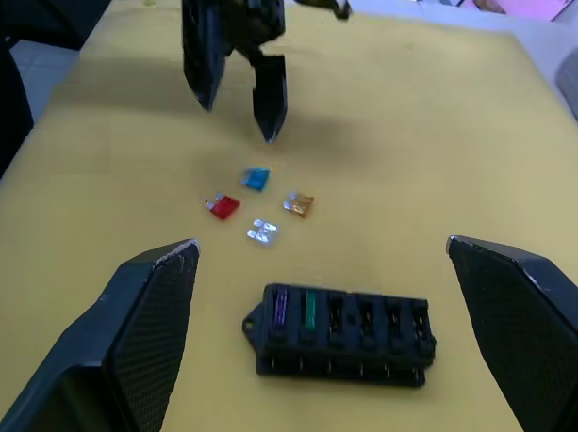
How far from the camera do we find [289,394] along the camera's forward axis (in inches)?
7.41

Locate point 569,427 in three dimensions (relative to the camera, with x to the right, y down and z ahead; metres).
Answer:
(0.047, 0.036, 0.061)

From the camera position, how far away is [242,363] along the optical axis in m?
0.20

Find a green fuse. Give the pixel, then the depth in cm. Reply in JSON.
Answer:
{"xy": [310, 305], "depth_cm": 19.5}

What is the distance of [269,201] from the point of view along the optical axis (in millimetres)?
265

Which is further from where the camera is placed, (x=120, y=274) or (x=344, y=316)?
(x=344, y=316)

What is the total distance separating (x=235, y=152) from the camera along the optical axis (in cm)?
28.8

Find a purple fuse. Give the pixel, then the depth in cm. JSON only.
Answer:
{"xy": [280, 302], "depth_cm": 19.5}

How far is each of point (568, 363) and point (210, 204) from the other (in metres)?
0.22

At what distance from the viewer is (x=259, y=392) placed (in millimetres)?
187

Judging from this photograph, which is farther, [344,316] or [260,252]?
[260,252]

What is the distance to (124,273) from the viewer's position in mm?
73

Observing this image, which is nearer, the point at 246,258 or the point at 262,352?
the point at 262,352

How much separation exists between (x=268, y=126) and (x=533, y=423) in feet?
0.85

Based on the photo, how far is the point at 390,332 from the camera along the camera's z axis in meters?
0.19

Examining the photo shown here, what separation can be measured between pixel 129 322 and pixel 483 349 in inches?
3.10

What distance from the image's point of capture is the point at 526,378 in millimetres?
69

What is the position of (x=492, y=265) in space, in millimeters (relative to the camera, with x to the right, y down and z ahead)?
(46, 11, 81)

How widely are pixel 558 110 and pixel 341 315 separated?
382mm
